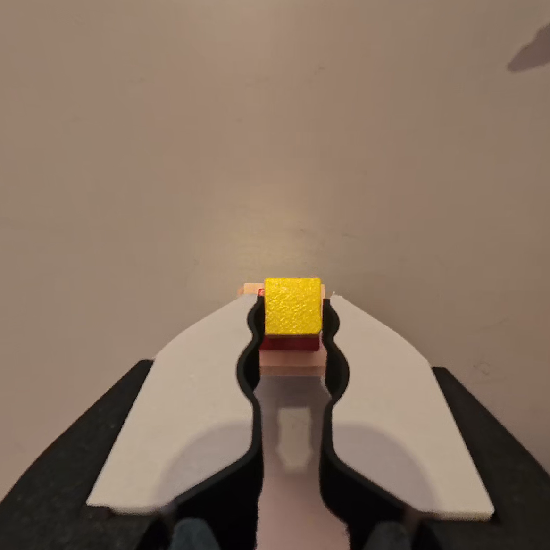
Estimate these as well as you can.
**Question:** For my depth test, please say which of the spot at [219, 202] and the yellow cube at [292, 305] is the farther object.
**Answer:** The spot at [219, 202]

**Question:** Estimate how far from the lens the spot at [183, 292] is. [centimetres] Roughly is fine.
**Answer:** Approx. 27 cm

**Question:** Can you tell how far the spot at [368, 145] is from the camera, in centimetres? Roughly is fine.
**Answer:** Approx. 30 cm

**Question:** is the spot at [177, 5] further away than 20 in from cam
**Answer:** No

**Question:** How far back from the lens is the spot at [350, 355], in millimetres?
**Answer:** Approx. 94 mm

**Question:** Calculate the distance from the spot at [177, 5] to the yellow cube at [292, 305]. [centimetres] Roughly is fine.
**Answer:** Approx. 29 cm

